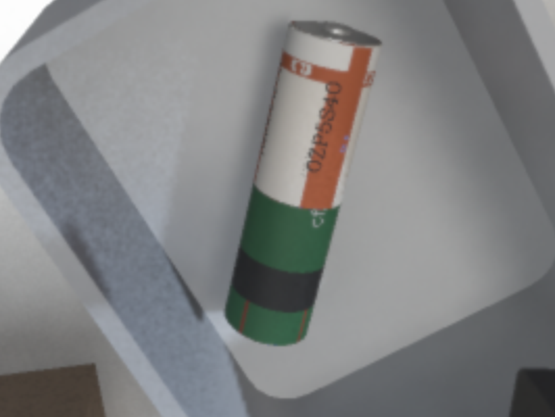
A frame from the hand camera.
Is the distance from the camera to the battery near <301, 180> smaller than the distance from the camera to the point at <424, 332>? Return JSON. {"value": true}
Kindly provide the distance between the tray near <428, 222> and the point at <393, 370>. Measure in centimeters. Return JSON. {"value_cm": 4}
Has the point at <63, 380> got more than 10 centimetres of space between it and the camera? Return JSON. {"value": true}
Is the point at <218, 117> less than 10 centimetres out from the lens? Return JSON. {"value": false}
